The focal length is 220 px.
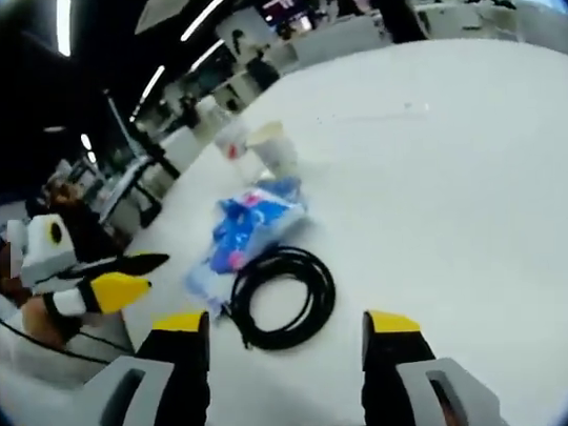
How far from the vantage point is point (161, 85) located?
12.617ft

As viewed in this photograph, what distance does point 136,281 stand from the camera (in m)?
0.132

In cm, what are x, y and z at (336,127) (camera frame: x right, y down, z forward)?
(9.8, -16.0, 39.2)

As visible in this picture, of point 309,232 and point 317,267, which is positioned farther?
point 309,232

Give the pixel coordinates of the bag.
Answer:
[249,222]

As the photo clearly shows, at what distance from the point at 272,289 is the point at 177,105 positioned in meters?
5.298

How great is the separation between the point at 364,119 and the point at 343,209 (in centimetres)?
20.9

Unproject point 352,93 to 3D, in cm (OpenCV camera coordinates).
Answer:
(16.6, -28.7, 46.2)

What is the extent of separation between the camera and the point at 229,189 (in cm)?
44.6

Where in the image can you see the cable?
(280,296)

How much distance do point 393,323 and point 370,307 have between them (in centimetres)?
9.7

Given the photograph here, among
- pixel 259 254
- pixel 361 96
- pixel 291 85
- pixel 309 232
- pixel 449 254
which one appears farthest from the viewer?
pixel 291 85

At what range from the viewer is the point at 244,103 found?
4209 mm

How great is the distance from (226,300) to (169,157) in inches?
78.78

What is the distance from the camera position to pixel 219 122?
32.2 centimetres

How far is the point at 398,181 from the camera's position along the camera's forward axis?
238mm

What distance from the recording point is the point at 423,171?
0.740ft

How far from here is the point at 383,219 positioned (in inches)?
8.63

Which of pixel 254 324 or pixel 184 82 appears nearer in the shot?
pixel 254 324
